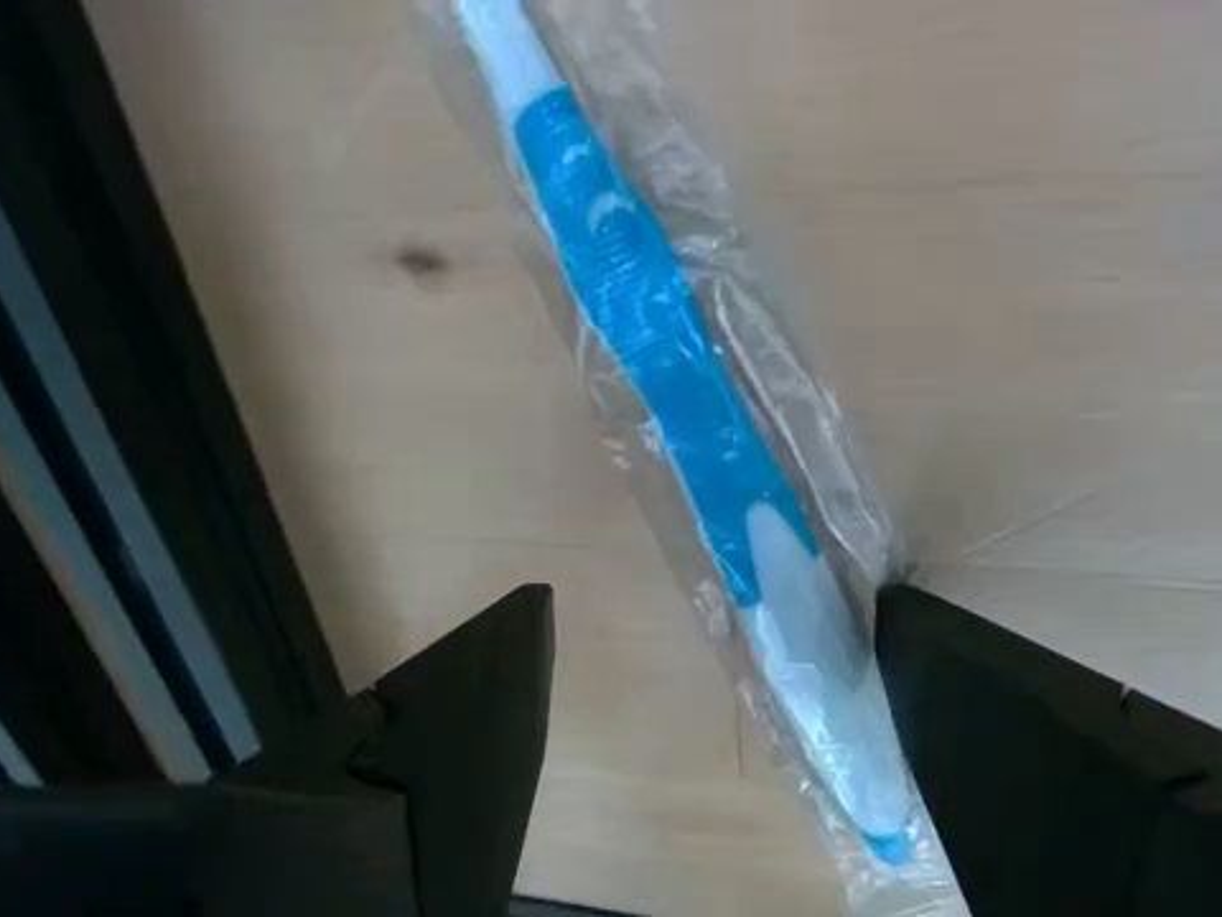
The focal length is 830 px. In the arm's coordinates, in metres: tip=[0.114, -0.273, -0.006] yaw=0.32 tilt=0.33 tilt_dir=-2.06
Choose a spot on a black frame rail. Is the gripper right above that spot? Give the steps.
Black frame rail: at (98, 510)
Going straight down, the gripper lands at: (717, 596)
Offset right in the picture ≈ -0.090 m
Offset up in the picture ≈ 0.006 m
Picture right, in the arm's axes = (cos(yaw), sin(yaw)) = (cos(0.32), sin(0.32)) = (0.949, 0.315)
Picture up, in the arm's axes = (-sin(yaw), cos(yaw)) = (-0.315, 0.949)
Move = offset right × picture right + offset up × picture up = -0.090 × (0.949, 0.315) + 0.006 × (-0.315, 0.949) = (-0.087, -0.023) m
Goal = tip + move = (0.114, -0.273) + (-0.087, -0.023) = (0.027, -0.296) m
Distance to move = √((-0.087)² + (-0.023)²) = 0.090 m
Lined up (within 0.02 m)? 0.090 ≥ 0.02, so no
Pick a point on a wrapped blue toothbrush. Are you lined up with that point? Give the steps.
Wrapped blue toothbrush: at (668, 434)
Going straight down, the gripper lands at: (717, 596)
Offset right in the picture ≈ -0.007 m
Offset up in the picture ≈ 0.024 m
Picture right, in the arm's axes = (cos(yaw), sin(yaw)) = (cos(0.32), sin(0.32)) = (0.949, 0.315)
Picture up, in the arm's axes = (-sin(yaw), cos(yaw)) = (-0.315, 0.949)
Move = offset right × picture right + offset up × picture up = -0.007 × (0.949, 0.315) + 0.024 × (-0.315, 0.949) = (-0.014, 0.021) m
Goal = tip + move = (0.114, -0.273) + (-0.014, 0.021) = (0.100, -0.252) m
Distance to move = √((-0.014)² + 0.021²) = 0.025 m
Lined up (within 0.02 m)? 0.025 ≥ 0.02, so no
